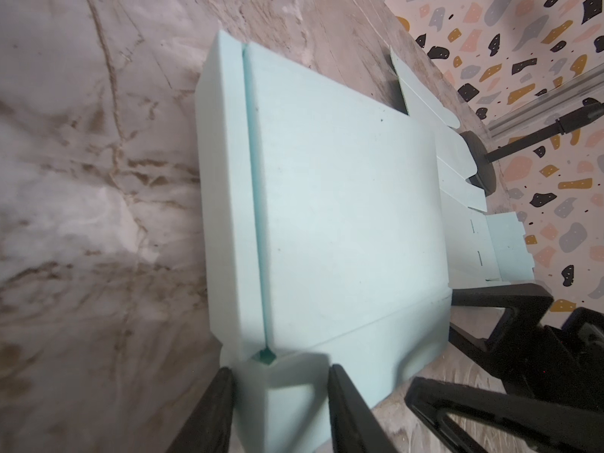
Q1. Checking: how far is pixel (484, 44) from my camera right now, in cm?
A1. Around 54.6 cm.

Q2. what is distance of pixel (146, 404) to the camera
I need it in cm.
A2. Around 8.7 cm.

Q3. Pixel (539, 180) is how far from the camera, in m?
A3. Around 0.670 m.

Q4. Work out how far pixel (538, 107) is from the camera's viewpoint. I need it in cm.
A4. Around 67.9 cm.

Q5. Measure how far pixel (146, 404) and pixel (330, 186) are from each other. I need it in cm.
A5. Around 10.7 cm.

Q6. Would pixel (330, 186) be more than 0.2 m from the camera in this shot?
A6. No.

